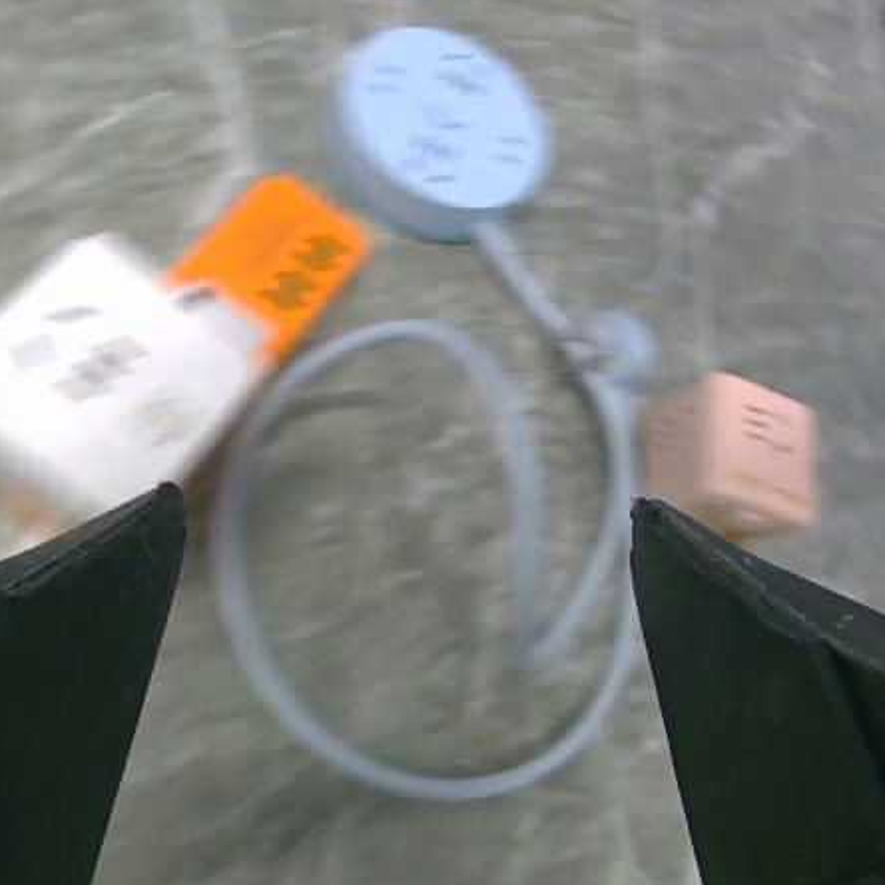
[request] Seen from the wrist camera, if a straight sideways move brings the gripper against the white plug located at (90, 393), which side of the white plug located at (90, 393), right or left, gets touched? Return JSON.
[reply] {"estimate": "right"}
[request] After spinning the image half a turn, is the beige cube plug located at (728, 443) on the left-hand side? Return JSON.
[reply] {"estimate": "yes"}
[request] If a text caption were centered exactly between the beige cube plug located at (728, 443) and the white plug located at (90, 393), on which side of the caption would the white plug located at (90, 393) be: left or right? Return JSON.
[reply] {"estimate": "left"}
